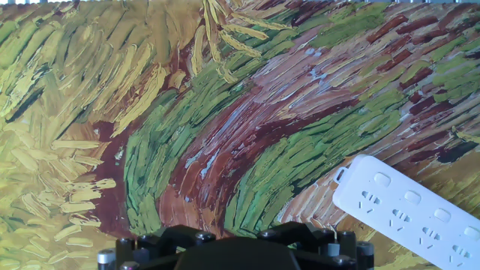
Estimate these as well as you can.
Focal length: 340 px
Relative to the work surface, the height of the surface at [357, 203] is 3 cm.
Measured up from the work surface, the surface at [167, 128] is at 0 cm.
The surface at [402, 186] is 3 cm above the work surface.
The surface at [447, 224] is 3 cm above the work surface.
